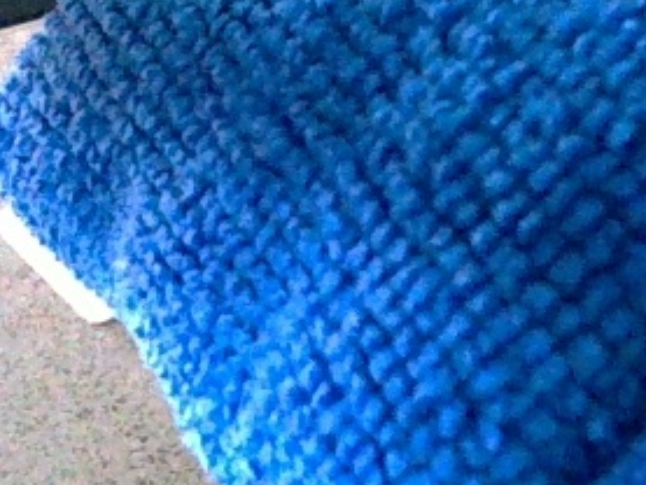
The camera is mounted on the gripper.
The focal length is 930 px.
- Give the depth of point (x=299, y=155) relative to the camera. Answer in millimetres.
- 63 mm.
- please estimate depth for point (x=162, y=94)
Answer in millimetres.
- About 68 mm from the camera.
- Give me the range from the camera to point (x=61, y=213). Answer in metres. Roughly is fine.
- Roughly 0.07 m from the viewpoint.
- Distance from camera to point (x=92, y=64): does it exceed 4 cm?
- Yes
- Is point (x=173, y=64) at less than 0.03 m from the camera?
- No
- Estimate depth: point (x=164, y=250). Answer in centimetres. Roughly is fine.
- 7 cm.
